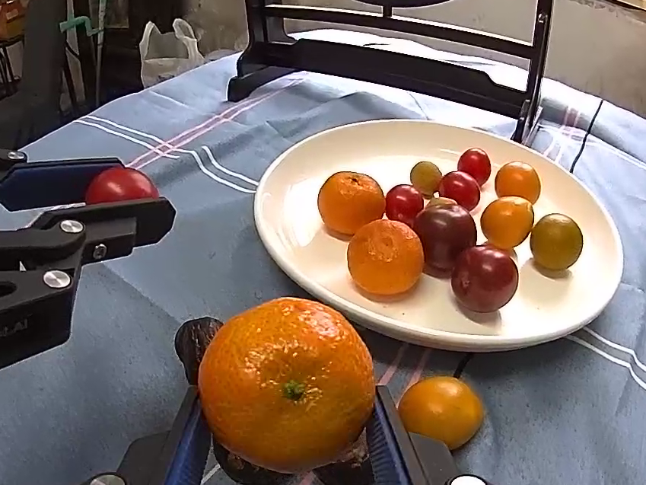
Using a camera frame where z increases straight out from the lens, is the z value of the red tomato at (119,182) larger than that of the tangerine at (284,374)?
Yes
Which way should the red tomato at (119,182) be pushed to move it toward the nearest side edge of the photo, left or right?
Left
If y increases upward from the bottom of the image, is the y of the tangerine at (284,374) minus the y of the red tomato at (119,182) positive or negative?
Negative
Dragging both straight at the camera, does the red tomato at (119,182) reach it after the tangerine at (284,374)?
Yes
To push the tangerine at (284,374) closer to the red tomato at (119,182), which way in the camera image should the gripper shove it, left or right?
Left
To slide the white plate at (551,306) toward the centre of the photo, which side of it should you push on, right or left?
Right
